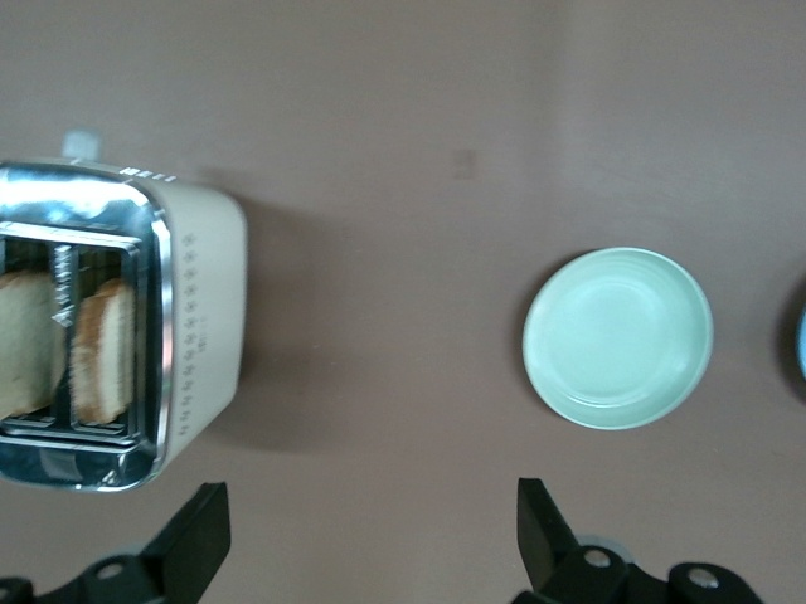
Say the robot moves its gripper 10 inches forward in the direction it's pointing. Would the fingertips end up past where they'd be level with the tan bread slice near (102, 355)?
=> yes
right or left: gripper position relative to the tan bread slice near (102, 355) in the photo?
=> right
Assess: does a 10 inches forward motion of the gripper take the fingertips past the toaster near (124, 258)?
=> yes
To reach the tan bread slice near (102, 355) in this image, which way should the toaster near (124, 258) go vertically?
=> down
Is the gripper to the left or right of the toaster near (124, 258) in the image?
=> right
